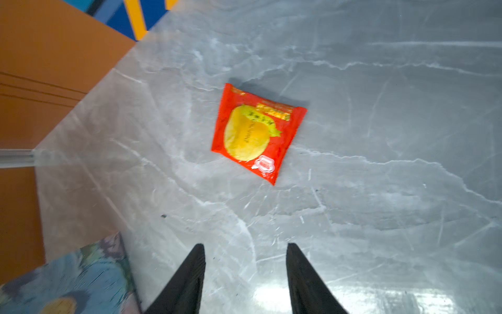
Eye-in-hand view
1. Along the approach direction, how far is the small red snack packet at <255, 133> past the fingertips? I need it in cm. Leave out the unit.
12.9
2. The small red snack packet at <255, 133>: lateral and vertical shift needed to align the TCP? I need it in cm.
right by 1.0, up by 1.7
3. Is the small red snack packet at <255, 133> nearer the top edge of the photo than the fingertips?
yes
